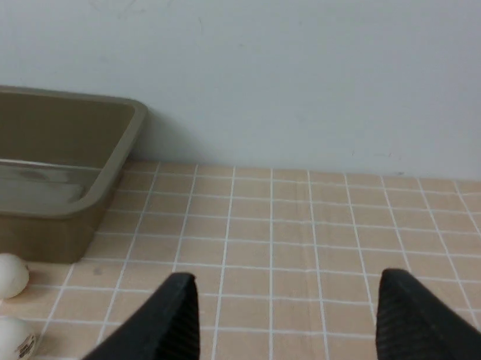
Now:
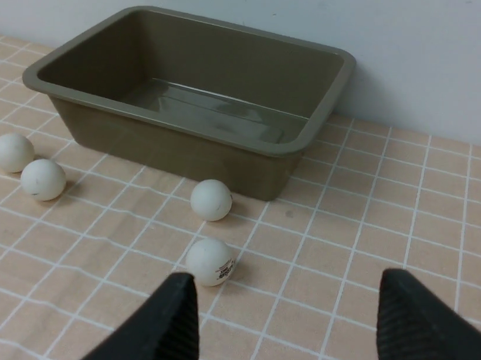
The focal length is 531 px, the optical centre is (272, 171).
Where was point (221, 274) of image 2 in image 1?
[21, 353]
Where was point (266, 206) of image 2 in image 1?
[71, 269]
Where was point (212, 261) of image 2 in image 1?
[6, 343]
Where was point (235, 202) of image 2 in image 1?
[34, 272]
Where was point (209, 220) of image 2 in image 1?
[6, 298]
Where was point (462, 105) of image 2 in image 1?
[255, 134]
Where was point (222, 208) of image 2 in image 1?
[16, 282]
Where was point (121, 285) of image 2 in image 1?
out of view
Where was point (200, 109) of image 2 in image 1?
out of view
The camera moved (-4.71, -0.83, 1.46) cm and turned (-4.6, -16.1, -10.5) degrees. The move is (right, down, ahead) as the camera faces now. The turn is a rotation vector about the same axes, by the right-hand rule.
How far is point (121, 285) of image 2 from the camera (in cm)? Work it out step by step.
Match in image 1: out of view, so can't triangulate
Depth by eye ≈ 46.0 cm
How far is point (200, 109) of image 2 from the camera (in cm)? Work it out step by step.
Match in image 1: out of view, so can't triangulate
Depth by eye ≈ 68.3 cm
